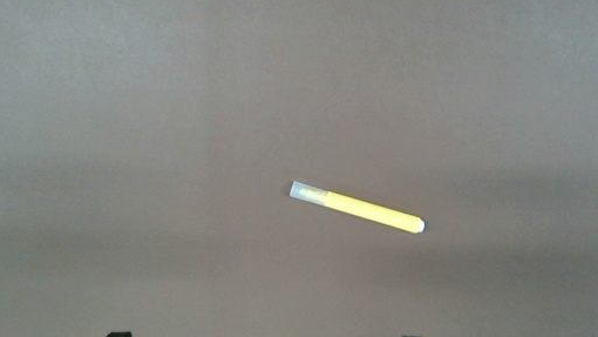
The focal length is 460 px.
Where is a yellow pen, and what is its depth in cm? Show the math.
Position in the image: (357, 208)
Endpoints: (289, 187), (424, 228)
Span in pixels = sqrt((424 - 289)**2 + (228 - 187)**2) = 141 px
Real span ~ 13.4 cm
Depth = focal length * real span / span in pixels = 460 * 13.4 / 141 = 43.7 cm
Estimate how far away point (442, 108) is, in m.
0.42
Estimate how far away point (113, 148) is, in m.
0.45
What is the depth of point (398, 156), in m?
0.43
